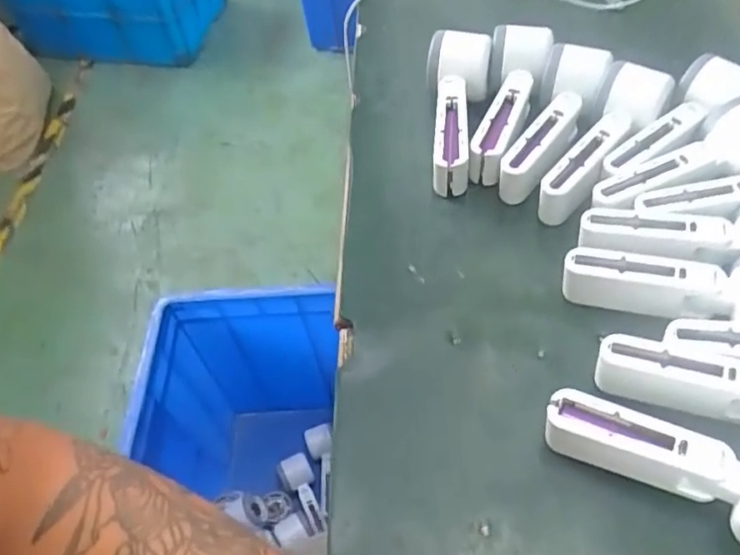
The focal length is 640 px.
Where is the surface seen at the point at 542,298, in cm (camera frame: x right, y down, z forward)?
(12.8, 1.6, 46.2)

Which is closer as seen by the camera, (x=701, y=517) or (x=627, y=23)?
(x=701, y=517)

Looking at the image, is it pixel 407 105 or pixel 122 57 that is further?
pixel 122 57

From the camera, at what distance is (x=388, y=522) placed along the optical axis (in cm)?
37.5

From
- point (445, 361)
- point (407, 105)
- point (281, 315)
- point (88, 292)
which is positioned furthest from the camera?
point (88, 292)

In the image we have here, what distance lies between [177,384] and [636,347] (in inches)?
29.50

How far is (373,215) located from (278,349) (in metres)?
0.583

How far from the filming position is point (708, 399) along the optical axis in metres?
0.372

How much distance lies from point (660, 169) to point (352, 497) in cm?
33.1

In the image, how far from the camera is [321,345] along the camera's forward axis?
1.050m

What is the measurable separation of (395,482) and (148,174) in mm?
1479

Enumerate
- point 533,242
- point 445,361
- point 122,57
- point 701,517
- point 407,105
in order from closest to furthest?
point 701,517, point 445,361, point 533,242, point 407,105, point 122,57

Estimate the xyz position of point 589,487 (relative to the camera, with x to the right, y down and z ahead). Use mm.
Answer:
(133, 128, 372)

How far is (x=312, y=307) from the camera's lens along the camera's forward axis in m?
0.987

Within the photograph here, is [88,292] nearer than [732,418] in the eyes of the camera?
No

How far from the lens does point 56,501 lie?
12.07 inches

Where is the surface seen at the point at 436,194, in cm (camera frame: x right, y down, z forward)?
(5.6, -6.9, 53.5)

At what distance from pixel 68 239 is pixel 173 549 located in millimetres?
1567

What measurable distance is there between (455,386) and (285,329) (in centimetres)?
62.9

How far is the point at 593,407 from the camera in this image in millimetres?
367

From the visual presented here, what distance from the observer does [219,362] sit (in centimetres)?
108.2

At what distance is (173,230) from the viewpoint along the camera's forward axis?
5.345ft

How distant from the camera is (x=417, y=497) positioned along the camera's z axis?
385 mm
